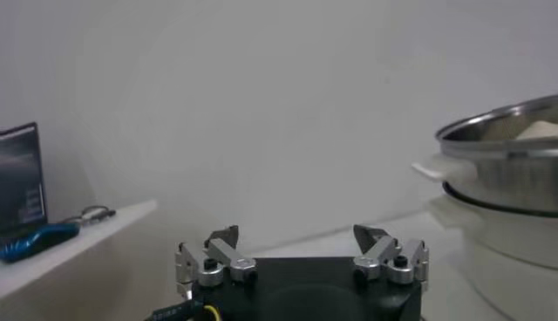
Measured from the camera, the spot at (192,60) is 0.685 m away.
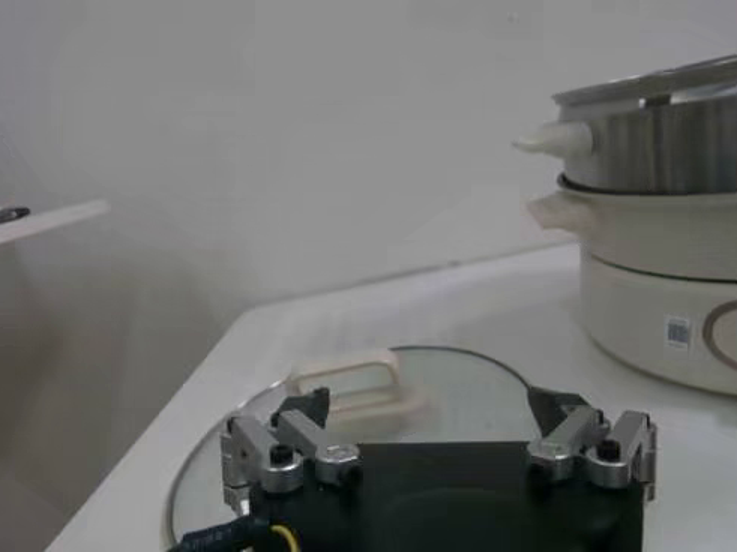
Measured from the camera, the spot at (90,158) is 0.761 m away.
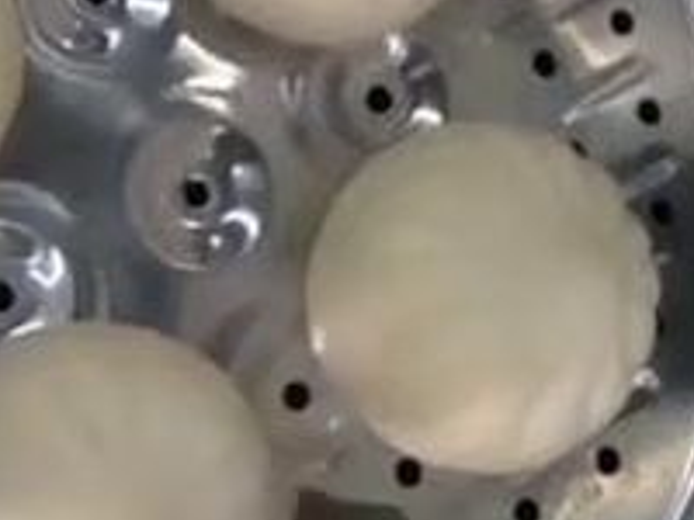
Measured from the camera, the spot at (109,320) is 0.254 m away.
